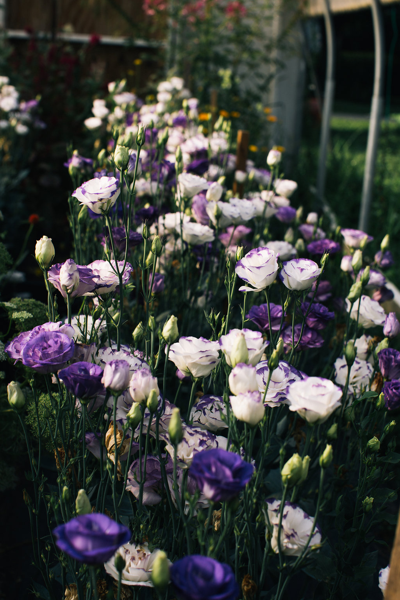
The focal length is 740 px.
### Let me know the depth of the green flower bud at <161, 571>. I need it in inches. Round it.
That's 26 inches.

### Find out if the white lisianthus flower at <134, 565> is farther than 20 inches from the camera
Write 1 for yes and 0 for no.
1

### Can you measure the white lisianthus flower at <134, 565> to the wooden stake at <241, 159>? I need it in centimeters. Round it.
They're about 130 centimeters apart.

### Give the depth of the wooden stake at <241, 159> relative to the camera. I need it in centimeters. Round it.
The camera is 190 centimeters from the wooden stake at <241, 159>.

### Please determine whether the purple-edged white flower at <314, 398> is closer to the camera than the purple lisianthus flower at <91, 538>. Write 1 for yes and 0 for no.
0

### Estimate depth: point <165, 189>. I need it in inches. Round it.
Looks like 60 inches.

